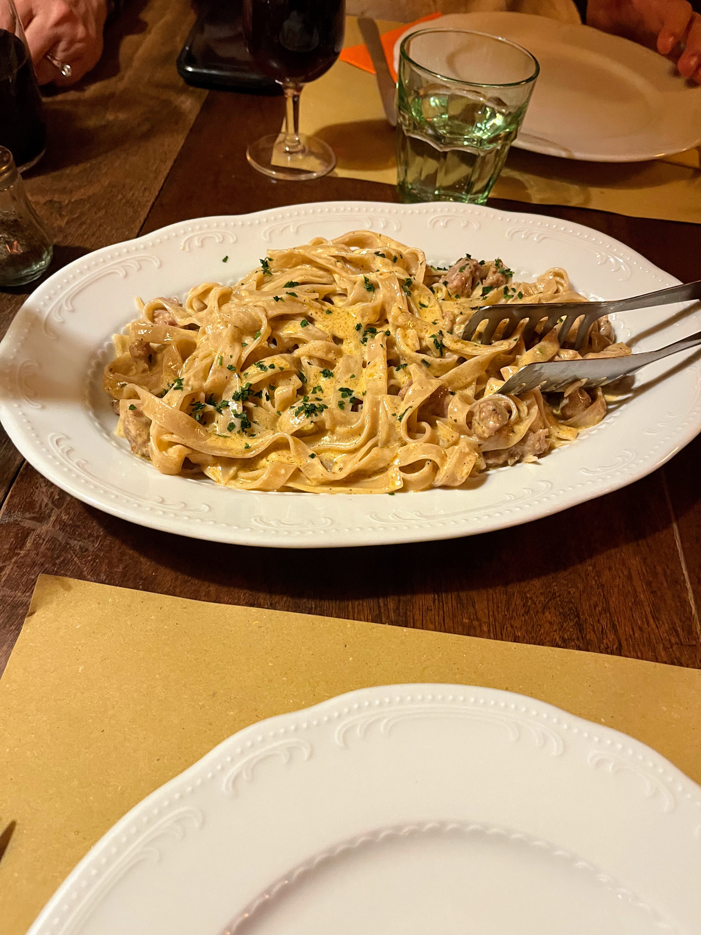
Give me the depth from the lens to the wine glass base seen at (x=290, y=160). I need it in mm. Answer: 556 mm
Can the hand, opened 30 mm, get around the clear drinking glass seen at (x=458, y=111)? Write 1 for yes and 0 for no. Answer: 0
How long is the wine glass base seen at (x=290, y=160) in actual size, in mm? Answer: 58 mm
